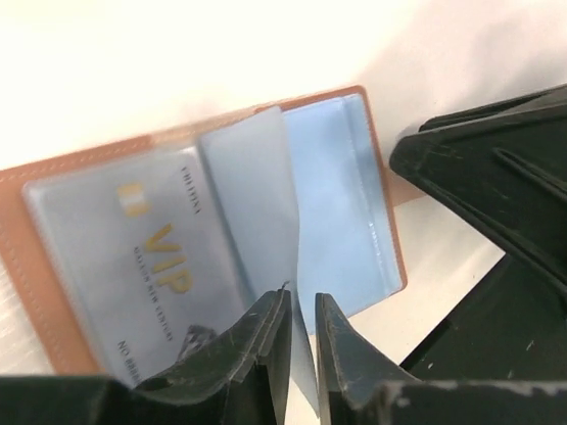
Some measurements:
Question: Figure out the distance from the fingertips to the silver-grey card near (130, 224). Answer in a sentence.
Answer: Distance is 6.9 cm.

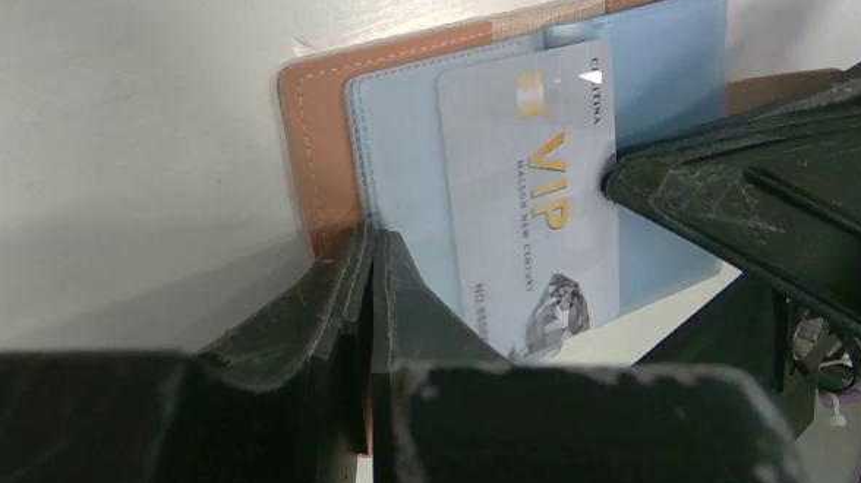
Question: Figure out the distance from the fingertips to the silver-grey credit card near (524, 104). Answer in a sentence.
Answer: Distance is 5.2 cm.

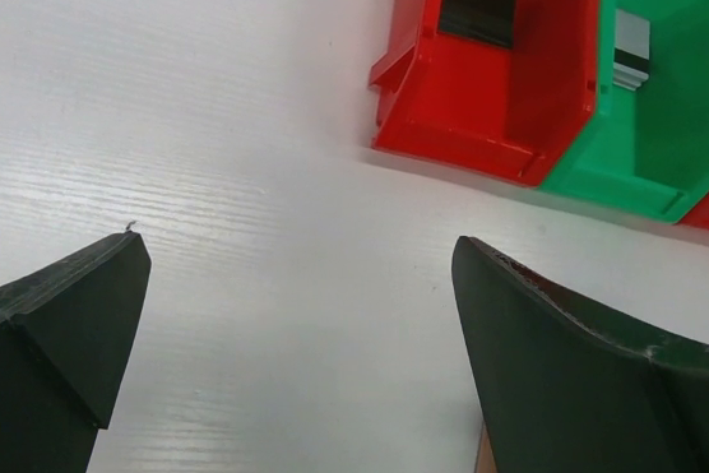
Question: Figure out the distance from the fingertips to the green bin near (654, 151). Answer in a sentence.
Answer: Distance is 38.0 cm.

